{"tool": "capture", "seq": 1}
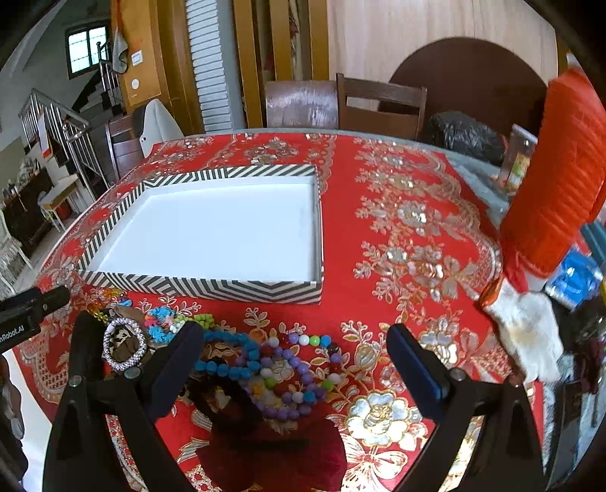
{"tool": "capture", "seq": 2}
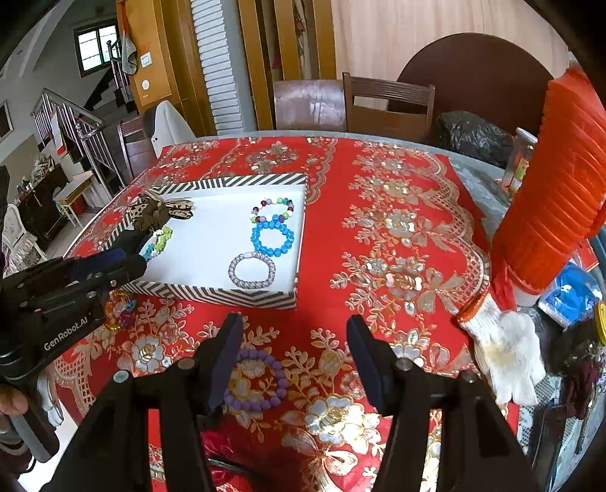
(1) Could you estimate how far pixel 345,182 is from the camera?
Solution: 40.0 centimetres
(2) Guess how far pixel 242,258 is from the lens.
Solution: 29.5 centimetres
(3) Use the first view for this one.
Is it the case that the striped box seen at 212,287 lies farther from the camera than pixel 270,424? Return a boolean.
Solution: True
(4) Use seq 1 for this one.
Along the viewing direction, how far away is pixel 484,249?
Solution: 25.0 centimetres
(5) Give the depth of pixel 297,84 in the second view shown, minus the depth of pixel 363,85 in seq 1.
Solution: 12.3 centimetres
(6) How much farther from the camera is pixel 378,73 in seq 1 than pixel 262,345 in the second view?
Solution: 58.7 centimetres
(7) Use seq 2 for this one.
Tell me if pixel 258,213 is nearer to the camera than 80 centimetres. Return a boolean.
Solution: True
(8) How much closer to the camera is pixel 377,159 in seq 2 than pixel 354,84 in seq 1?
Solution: 25.5 centimetres
